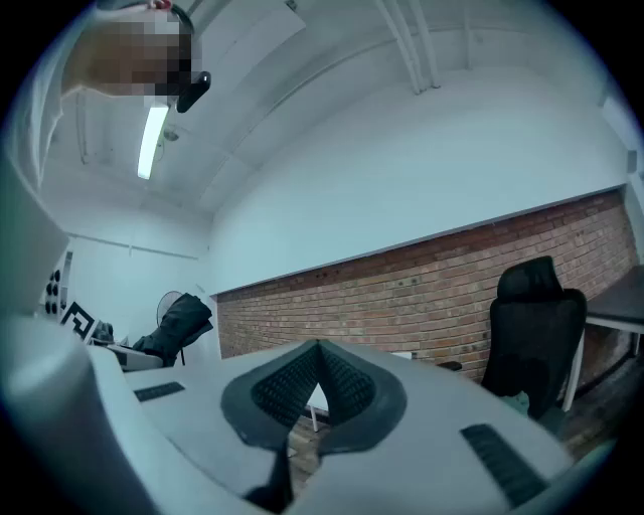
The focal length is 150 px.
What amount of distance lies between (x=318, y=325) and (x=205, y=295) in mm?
2233

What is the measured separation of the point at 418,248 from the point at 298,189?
3.706ft

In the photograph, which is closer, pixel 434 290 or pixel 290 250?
pixel 434 290

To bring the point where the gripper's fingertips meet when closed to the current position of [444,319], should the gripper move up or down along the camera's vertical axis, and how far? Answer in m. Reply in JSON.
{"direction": "down", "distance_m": 0.301}

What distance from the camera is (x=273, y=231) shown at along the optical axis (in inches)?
57.12

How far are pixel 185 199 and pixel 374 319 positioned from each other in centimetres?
336.8

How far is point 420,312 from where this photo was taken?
0.80m

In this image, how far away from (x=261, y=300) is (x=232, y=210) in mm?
1503

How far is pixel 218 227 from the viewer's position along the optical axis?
235.7 centimetres

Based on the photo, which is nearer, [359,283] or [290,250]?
[359,283]

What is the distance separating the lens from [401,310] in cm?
86.7

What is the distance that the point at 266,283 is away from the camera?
5.263 feet

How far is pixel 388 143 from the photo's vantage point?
919 millimetres

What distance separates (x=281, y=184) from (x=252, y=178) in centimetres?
81.6

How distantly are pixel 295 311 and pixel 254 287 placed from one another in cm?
71.5

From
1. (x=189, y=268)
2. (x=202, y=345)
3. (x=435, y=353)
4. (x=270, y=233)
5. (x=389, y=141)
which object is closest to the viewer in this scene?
(x=435, y=353)

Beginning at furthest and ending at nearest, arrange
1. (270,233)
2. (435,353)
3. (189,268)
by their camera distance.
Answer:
1. (189,268)
2. (270,233)
3. (435,353)

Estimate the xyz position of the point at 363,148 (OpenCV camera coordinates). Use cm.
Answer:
(32.8, -88.2, 103.0)

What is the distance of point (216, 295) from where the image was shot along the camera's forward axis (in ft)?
7.59

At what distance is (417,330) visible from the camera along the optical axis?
791 mm

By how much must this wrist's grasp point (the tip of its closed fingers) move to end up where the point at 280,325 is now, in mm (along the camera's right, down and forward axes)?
(-407, 597, 1288)

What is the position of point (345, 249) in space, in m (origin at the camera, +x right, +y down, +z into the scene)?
(0.154, -0.061, 1.000)

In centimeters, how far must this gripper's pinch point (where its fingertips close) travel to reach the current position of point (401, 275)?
95.3

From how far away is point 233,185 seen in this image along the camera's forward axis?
210.3cm

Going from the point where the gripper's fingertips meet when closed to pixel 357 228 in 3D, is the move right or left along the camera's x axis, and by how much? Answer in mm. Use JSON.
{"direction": "right", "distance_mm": 239}

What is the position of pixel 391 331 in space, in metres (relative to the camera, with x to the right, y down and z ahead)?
(0.445, 0.464, 0.874)

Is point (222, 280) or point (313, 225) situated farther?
point (222, 280)
